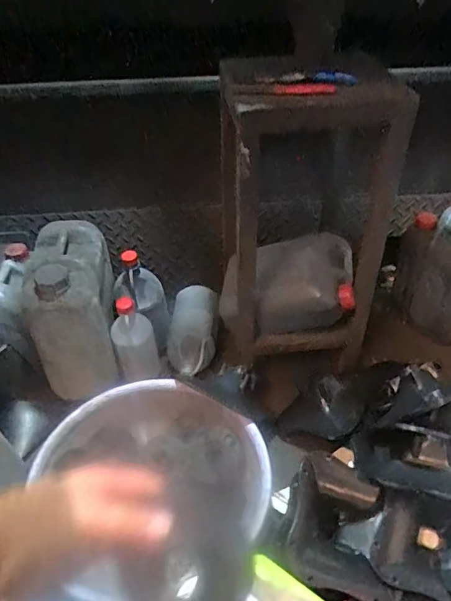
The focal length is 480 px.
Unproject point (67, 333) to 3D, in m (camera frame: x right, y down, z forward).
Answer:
(-0.286, 0.059, 0.871)

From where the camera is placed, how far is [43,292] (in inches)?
32.31

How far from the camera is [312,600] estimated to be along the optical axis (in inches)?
19.73

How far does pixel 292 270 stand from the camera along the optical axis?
925 millimetres

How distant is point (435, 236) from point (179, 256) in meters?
0.60

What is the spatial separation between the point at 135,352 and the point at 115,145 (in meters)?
0.41

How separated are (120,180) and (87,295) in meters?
0.26

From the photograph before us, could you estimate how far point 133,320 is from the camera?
93.3 centimetres

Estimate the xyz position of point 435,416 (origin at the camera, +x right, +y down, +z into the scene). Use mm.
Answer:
(343, 191, 789)

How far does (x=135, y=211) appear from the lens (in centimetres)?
108.3

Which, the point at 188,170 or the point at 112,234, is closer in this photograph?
the point at 188,170

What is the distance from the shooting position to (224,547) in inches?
29.59

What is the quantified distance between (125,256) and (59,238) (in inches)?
5.06

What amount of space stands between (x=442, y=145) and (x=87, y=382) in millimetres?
935

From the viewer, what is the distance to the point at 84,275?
86.3cm

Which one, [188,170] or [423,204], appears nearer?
[188,170]

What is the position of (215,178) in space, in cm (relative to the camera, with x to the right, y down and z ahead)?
(-2.0, -25.7, 101.7)

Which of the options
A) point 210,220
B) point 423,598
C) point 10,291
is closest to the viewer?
point 423,598

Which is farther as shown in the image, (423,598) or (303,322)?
(303,322)

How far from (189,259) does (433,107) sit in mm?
647

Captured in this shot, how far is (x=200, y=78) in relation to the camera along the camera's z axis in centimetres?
91.6

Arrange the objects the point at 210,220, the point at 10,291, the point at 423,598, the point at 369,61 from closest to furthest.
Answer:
the point at 423,598 → the point at 369,61 → the point at 10,291 → the point at 210,220

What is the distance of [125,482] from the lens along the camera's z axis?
1.127 ft
